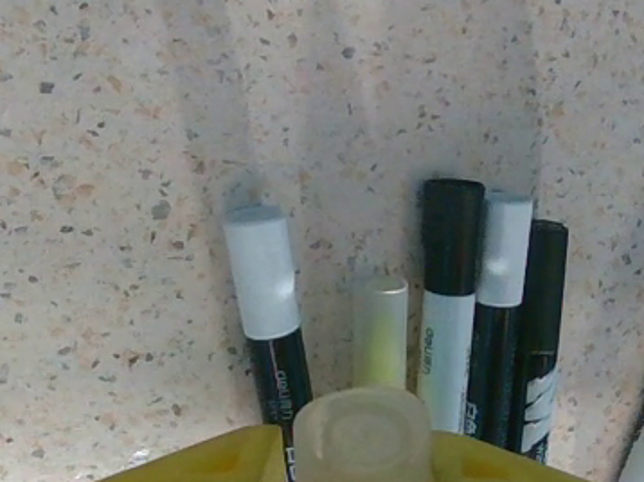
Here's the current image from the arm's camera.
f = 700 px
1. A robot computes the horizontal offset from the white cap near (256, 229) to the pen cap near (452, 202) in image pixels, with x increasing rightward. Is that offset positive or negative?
positive
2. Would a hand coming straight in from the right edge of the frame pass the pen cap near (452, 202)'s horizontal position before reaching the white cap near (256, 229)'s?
yes
